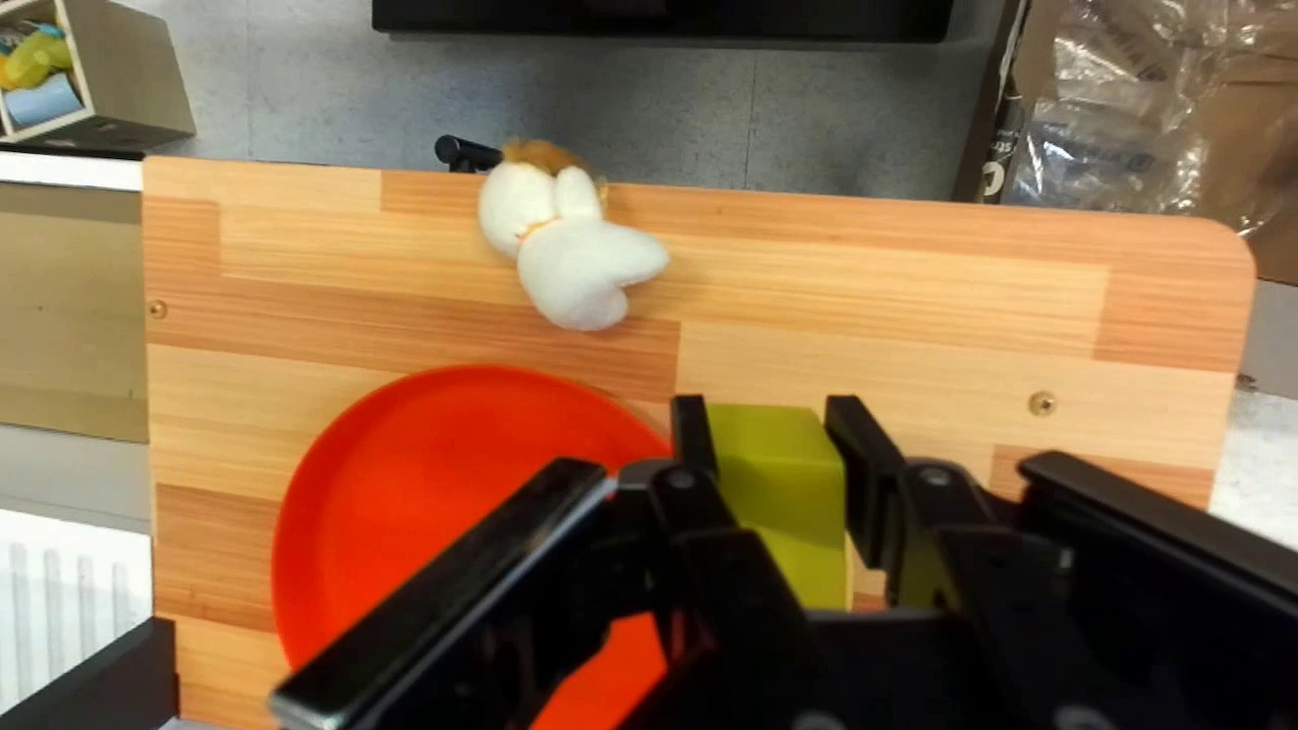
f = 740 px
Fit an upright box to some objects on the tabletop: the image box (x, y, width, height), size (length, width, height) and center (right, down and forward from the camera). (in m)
- white plush toy: [479, 142, 190, 189]; [0.063, 0.040, 0.044]; [-0.026, -0.043, 0.251] m

